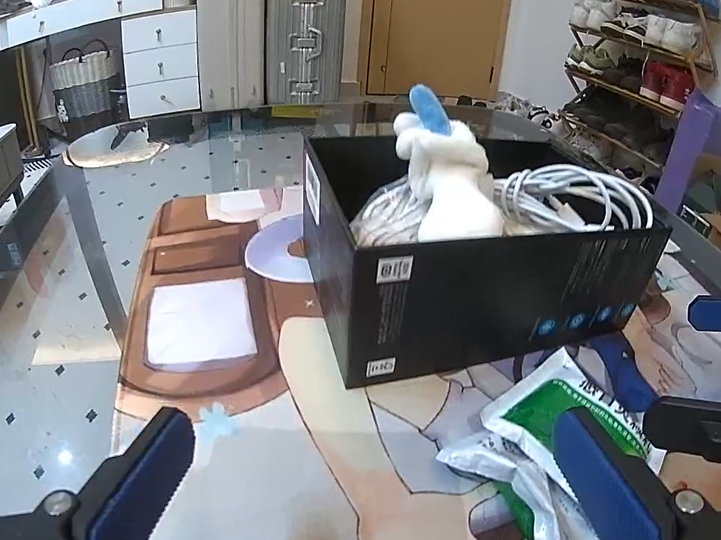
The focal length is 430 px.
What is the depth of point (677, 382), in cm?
19.9
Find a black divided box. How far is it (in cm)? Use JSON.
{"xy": [406, 311], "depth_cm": 16.4}
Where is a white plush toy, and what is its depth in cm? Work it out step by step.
Location: (448, 169)
Edge pixels: (408, 172), (485, 154)
Span in pixels = sqrt((485 - 408)**2 + (172 - 154)**2) = 79 px
Actual span ~ 3.7 cm
Depth = focal length * actual span / span in pixels = 430 * 3.7 / 79 = 20.1 cm
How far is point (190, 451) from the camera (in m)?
0.100
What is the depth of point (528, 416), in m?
0.161
